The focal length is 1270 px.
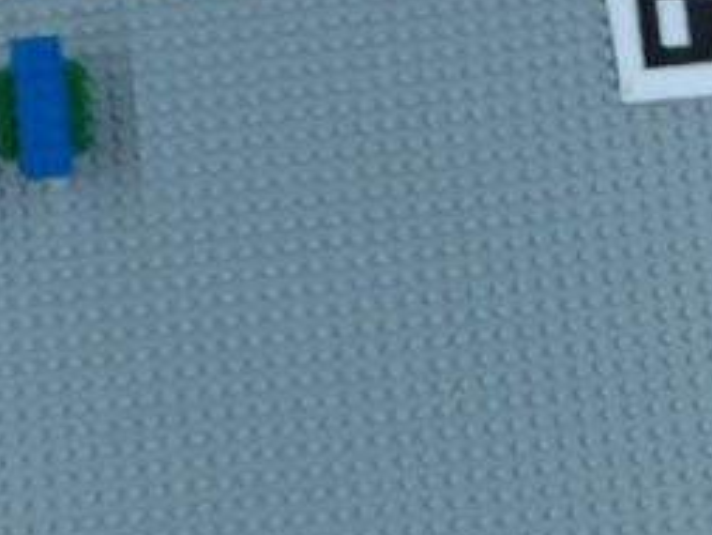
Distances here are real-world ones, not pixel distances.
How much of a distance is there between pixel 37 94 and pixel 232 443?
13.8cm

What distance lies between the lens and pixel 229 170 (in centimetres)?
45.4

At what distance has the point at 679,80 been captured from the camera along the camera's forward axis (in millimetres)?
457

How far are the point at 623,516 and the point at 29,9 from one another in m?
0.28

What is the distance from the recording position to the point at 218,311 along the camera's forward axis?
0.45 metres

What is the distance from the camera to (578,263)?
0.45 meters

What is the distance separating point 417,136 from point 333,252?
51 mm

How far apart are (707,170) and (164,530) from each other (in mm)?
228

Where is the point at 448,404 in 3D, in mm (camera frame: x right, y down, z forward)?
(32, 47, 441)

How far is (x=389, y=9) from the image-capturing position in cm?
46.2

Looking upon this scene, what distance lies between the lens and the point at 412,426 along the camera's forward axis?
0.44 m

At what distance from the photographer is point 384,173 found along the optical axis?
453mm

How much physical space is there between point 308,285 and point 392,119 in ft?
0.22

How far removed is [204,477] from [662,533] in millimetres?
158

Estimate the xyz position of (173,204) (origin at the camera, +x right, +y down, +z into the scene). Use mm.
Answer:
(-65, -23, 452)

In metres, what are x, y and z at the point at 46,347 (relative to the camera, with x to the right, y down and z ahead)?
(-0.109, 0.028, 0.445)

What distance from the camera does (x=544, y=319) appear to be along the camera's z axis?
44.6cm

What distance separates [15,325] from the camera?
0.45 meters
